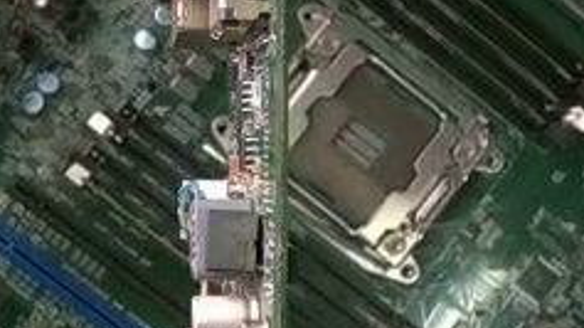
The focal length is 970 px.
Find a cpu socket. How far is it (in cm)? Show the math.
Pixel: (378, 156)
Edge pixels: (332, 221), (412, 84)
Span in pixels = sqrt((412 - 332)^2 + (221 - 84)^2) = 159 px
True span: about 6.2 cm
Depth = focal length * true span / span in pixels = 970 * 6.2 / 159 = 37.8 cm
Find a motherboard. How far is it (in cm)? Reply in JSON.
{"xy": [491, 237], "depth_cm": 38.8}
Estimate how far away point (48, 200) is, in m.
0.38
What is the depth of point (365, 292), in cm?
38.6
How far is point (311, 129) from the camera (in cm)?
38.2
